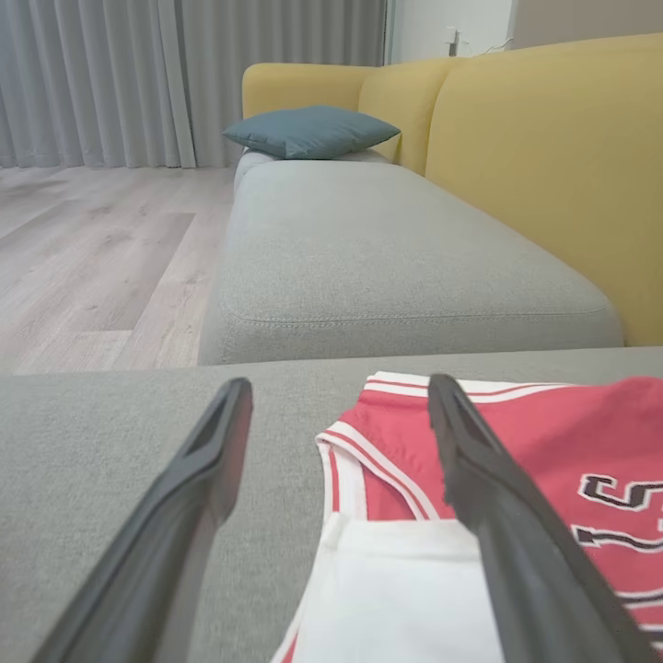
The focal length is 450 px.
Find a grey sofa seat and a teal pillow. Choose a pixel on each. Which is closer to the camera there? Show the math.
Grey sofa seat: pixel (371, 270), depth ≈ 60.0 cm
Teal pillow: pixel (319, 132), depth ≈ 151.1 cm
Depths: 60.0 < 151.1
Closer to the camera: grey sofa seat
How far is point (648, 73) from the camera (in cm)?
61.2
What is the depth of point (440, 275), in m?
0.597
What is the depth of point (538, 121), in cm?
85.7
